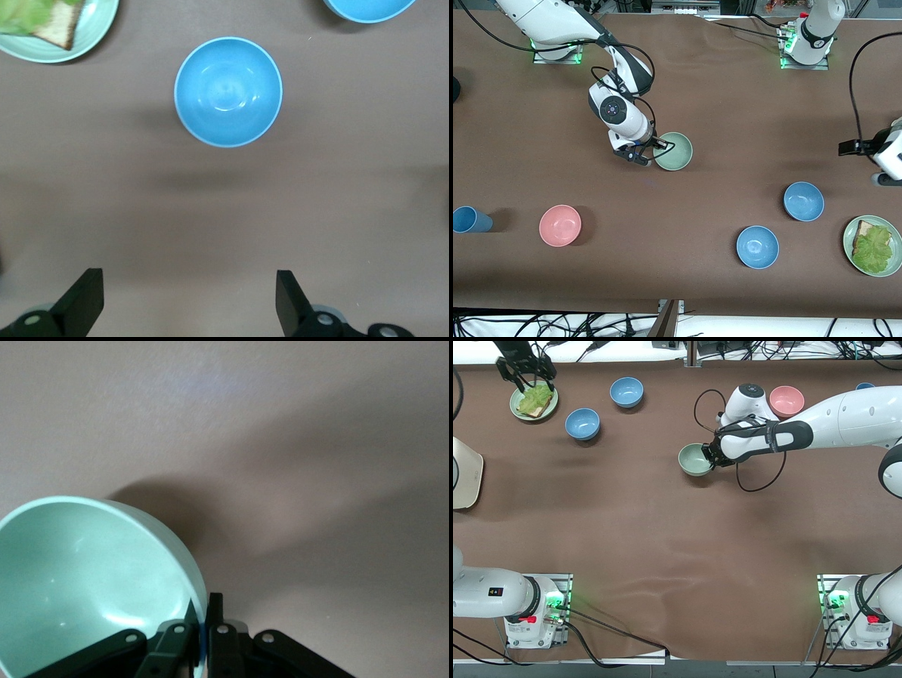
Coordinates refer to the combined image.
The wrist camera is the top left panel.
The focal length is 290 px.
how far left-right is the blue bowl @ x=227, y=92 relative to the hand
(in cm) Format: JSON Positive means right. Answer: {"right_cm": 3.4}
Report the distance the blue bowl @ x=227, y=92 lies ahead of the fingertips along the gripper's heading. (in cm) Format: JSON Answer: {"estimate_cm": 25.1}
